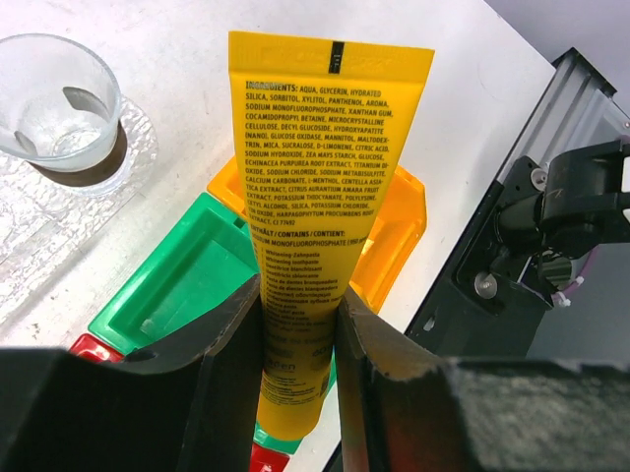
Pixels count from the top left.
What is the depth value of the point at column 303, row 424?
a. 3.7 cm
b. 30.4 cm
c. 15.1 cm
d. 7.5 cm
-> c.
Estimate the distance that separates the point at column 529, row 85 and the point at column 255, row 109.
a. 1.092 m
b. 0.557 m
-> b.
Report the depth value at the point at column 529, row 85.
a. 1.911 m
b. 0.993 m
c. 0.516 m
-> c.
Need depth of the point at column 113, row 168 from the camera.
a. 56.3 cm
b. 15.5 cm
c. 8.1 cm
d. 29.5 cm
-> d.
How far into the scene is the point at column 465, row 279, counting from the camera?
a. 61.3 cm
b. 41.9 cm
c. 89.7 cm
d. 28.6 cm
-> b.
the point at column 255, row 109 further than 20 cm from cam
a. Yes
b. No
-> b.
